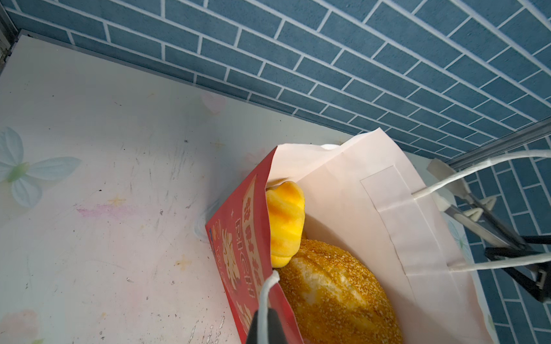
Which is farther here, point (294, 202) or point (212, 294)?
point (212, 294)

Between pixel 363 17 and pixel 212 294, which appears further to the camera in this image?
pixel 363 17

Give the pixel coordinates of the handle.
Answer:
(268, 283)

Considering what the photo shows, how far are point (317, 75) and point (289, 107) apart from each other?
0.328ft

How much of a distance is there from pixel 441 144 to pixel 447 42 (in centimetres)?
39.3

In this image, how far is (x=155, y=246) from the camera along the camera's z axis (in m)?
0.322

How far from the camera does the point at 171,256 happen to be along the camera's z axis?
0.325 metres

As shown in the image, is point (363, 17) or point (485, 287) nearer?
point (363, 17)

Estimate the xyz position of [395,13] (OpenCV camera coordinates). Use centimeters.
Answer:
(18.7, -23.2, 38.0)

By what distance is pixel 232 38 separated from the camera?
1.308 ft

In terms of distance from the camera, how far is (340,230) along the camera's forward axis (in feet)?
0.835

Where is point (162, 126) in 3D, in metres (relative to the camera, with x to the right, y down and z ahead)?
(-0.212, -0.078, 0.405)

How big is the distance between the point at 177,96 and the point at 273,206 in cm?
34.7

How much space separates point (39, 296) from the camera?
0.804 ft

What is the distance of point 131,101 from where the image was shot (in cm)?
39.9

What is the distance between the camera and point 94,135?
348 mm

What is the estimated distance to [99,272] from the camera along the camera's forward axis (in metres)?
0.280

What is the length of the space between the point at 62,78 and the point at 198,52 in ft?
0.756
